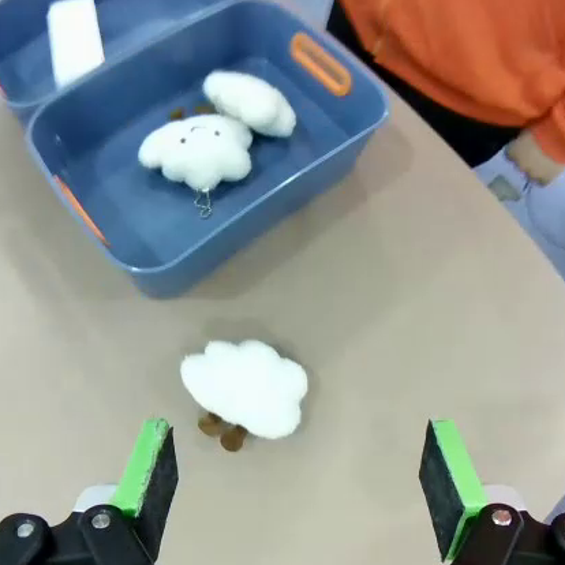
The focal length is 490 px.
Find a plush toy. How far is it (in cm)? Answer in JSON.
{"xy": [250, 390], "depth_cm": 38.0}
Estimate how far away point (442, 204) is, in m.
0.492
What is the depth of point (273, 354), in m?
0.397
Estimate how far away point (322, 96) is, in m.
0.474
